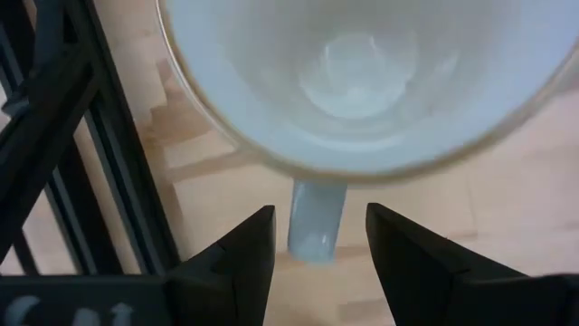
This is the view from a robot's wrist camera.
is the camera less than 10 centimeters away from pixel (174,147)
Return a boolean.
false

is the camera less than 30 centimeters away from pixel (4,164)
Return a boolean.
true

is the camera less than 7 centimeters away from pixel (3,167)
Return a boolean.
false

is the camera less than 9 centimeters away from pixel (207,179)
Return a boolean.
false

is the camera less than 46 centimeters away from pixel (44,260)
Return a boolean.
true

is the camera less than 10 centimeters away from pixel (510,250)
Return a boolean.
false

